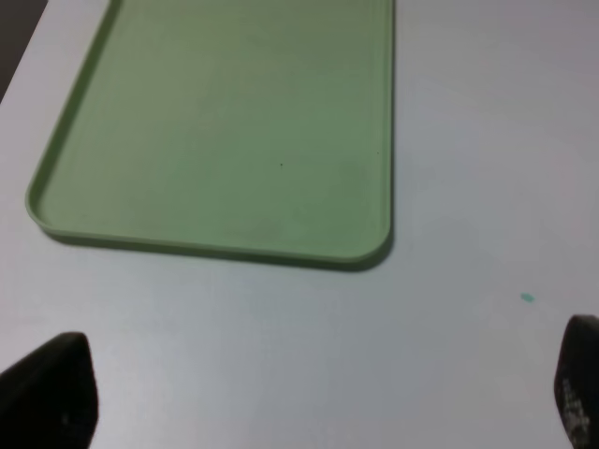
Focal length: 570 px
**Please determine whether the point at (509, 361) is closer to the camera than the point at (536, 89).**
Yes

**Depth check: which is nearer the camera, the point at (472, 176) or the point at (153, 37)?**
The point at (472, 176)

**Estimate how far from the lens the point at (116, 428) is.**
336 mm

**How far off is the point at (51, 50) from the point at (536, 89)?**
424 mm

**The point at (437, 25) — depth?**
537 mm

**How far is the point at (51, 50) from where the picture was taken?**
501 mm

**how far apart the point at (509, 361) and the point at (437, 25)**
325 mm

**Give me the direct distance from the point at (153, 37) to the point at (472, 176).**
303 mm

